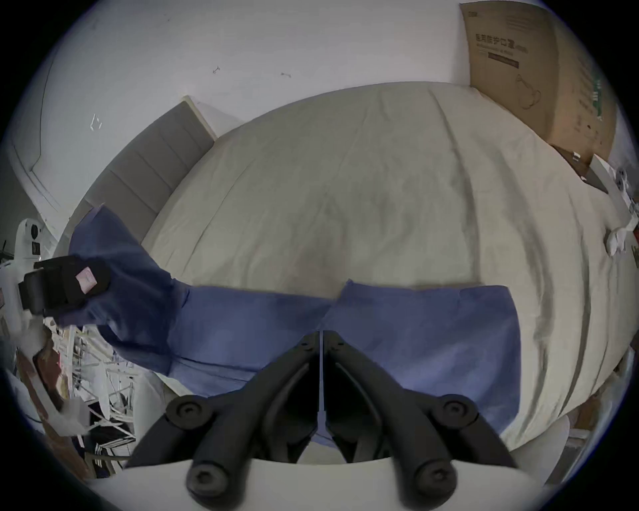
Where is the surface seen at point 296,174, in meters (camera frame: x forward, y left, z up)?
(0.350, 0.046, 0.161)

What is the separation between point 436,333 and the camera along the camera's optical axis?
14.4cm

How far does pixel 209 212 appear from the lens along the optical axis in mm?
402

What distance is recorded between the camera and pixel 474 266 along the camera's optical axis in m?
0.16

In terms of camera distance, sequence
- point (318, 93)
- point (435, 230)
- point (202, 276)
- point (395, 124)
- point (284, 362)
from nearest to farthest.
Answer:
point (284, 362) → point (435, 230) → point (202, 276) → point (395, 124) → point (318, 93)

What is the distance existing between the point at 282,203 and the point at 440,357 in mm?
310

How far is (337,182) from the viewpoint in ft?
0.97

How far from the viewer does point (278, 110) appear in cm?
75.8

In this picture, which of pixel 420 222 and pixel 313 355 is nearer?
pixel 313 355

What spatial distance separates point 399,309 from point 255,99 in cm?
115.5

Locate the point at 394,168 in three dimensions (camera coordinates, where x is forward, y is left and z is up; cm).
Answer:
(27.4, -12.3, 14.4)

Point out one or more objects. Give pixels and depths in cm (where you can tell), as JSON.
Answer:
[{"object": "shirt", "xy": [414, 331], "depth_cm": 15.3}, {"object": "cardboard box", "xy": [539, 69]}]

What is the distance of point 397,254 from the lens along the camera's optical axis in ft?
0.67

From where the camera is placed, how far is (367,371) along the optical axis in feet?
0.22

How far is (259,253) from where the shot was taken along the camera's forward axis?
273 mm

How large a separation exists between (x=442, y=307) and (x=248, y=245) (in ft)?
0.92

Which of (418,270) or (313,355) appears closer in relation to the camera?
(313,355)

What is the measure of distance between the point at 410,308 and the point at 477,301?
7.2cm
